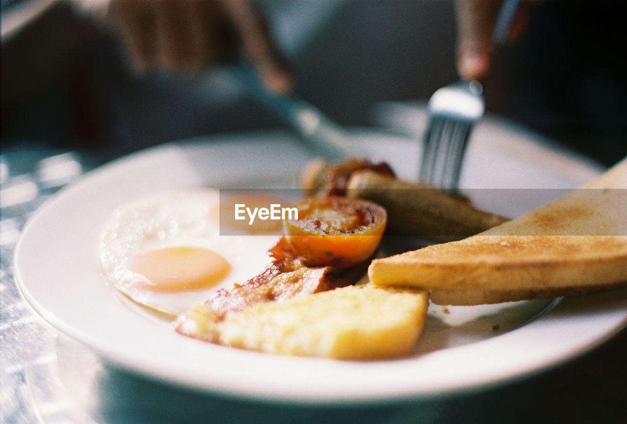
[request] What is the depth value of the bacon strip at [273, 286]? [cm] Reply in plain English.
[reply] Close to 27.0 cm.
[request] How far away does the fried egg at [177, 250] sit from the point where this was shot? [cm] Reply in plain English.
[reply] The camera is 31.0 cm from the fried egg at [177, 250].
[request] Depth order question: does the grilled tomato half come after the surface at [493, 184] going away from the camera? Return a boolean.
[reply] False
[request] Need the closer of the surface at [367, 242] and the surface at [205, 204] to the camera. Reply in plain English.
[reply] The surface at [367, 242].
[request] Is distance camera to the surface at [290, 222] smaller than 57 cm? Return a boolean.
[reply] True
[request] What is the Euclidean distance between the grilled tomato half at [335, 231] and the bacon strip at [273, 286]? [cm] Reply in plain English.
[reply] Around 3.9 cm.
